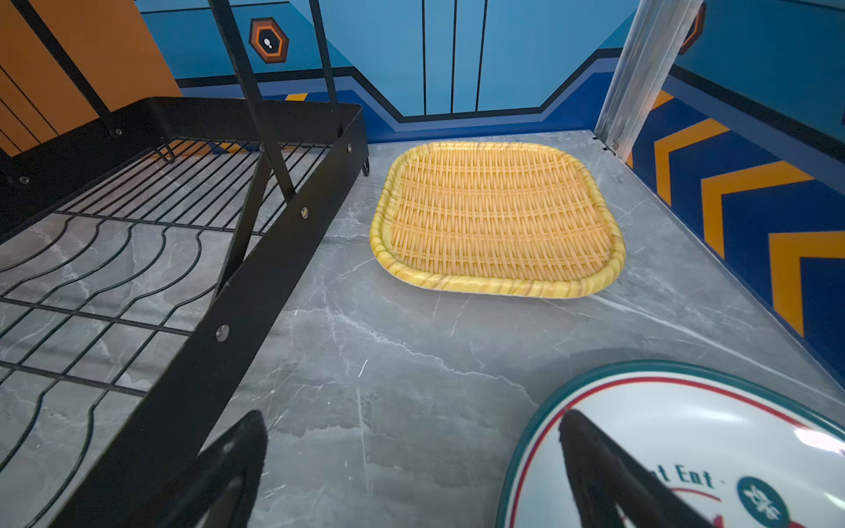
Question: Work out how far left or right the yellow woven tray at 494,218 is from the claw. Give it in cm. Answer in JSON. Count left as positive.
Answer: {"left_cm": -7.4}

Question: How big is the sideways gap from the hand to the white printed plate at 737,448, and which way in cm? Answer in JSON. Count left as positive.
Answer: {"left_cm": -16.3}

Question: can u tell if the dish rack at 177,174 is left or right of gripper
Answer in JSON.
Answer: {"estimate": "left"}

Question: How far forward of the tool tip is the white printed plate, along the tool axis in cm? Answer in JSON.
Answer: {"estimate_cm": 3.3}

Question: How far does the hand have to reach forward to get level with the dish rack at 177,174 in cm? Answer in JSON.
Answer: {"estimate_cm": 30.9}

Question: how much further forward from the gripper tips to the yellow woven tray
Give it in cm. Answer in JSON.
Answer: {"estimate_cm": 20.5}

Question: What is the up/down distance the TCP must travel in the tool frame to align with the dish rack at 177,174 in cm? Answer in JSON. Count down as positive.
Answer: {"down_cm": -1.0}

